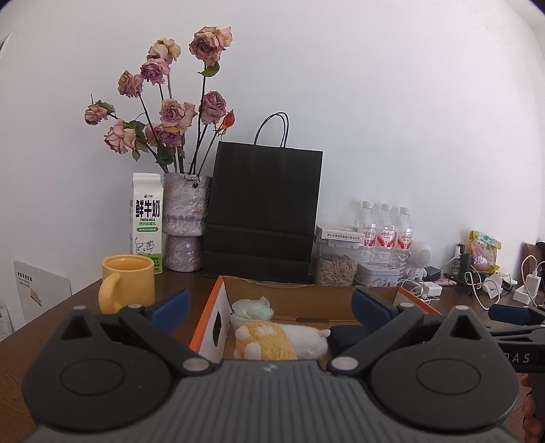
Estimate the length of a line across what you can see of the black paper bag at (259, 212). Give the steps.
Physical span: about 25.6 cm
Edge pixels: (207, 208), (315, 217)
Span in the image = sqrt((315 - 207)^2 + (217 - 208)^2) = 108 px
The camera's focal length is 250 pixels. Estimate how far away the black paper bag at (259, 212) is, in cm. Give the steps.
Distance = focal length * physical span / span in the image = 250 * 25.6 / 108 = 59.3 cm
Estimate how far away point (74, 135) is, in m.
0.648
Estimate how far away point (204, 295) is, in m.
0.484
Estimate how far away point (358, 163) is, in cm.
68.8
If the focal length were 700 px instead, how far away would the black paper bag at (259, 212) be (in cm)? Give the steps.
Distance = focal length * physical span / span in the image = 700 * 25.6 / 108 = 165.9 cm
